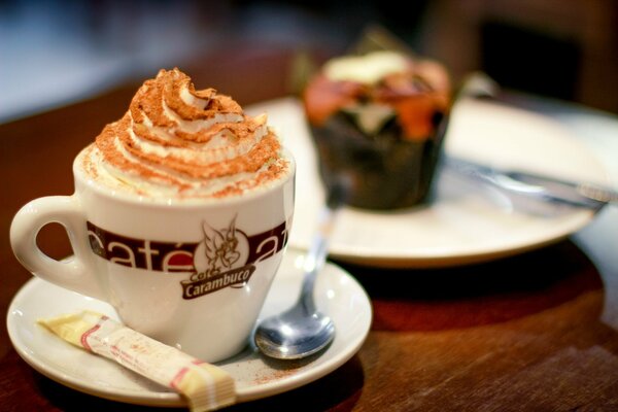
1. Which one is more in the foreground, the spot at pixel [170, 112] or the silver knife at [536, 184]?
spot at pixel [170, 112]
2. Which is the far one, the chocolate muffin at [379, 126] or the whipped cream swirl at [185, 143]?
chocolate muffin
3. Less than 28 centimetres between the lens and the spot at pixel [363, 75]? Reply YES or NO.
NO.
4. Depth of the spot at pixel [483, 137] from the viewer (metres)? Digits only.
0.72
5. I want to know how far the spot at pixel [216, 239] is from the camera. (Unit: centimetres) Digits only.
42
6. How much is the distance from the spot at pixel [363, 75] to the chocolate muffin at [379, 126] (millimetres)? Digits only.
48
